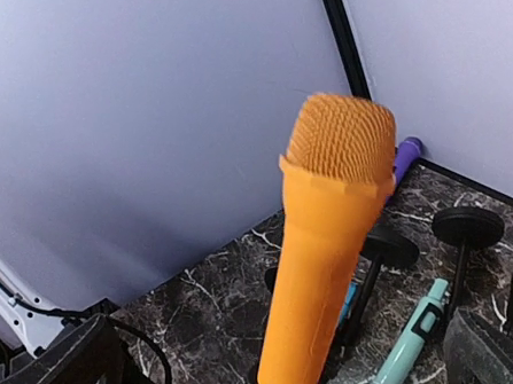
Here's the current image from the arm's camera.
To center the spot seen at (397, 365) on the gripper's axis, what sideways and vertical motion is required? Reply in plain English. 135 mm to the right and 328 mm down in the gripper frame.
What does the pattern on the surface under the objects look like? It is dark with pale, marble-like veins running through it.
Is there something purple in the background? Yes, partly hidden
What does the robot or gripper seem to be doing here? Handling a toy microphone
